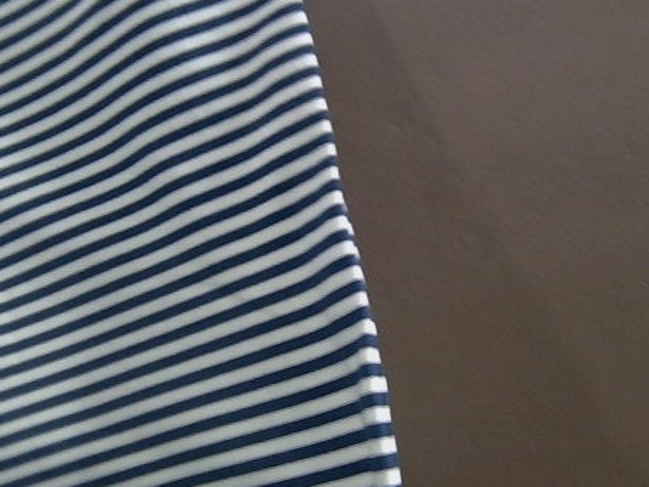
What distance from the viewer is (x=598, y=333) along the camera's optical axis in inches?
6.62

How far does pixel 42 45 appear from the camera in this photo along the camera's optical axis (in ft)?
0.64

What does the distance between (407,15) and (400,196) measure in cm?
5.0

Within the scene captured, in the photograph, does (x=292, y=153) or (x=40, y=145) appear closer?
(x=292, y=153)

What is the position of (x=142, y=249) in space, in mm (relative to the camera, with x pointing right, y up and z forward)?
(-49, -2, 183)

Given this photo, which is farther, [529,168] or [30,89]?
[30,89]

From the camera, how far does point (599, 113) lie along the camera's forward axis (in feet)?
0.55

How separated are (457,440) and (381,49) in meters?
0.11

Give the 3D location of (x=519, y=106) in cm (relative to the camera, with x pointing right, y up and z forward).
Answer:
(5.1, 3.6, 17.3)

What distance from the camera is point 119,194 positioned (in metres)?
0.18

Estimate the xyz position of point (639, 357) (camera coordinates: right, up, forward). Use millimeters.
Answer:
(81, -29, 166)

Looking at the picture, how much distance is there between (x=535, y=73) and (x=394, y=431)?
4.05 inches

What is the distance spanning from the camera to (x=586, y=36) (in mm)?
169

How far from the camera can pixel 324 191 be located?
0.17 m

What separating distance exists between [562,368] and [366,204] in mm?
68

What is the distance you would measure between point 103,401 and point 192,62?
0.09m

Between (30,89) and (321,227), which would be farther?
(30,89)

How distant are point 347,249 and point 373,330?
0.069 ft

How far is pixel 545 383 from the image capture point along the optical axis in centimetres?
17.1

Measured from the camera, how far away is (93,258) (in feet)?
0.61

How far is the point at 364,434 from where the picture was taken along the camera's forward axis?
16.2 cm
